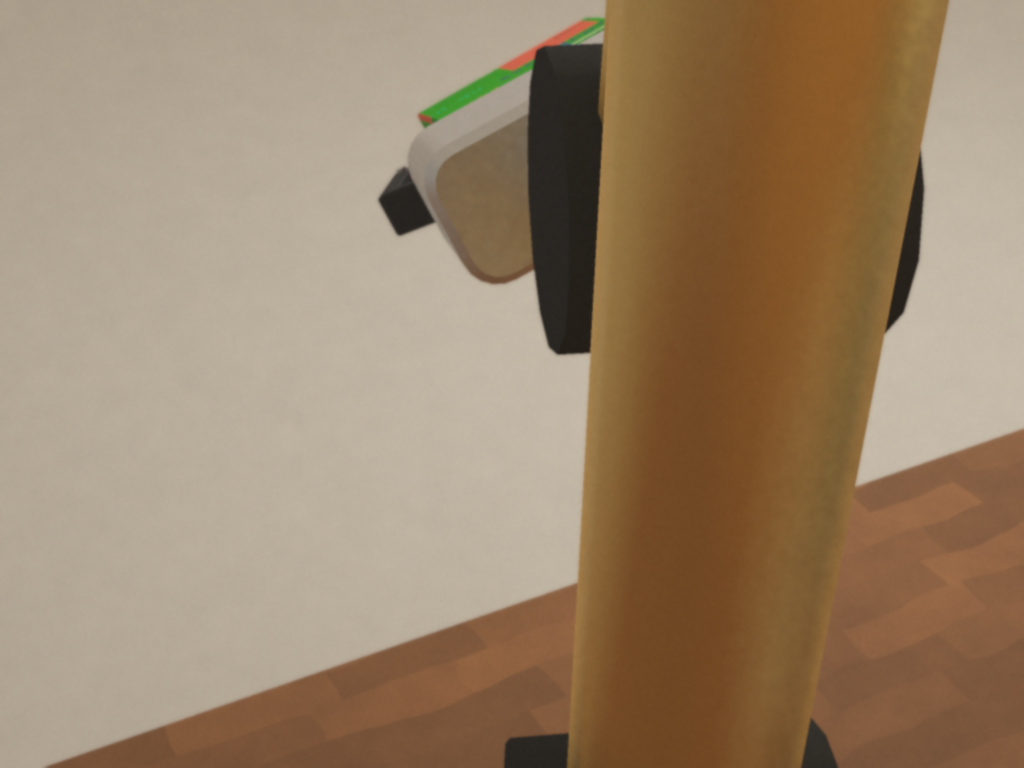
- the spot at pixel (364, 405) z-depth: 2062 mm
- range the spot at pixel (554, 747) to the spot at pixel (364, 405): 1582 mm
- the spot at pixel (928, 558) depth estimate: 829 mm
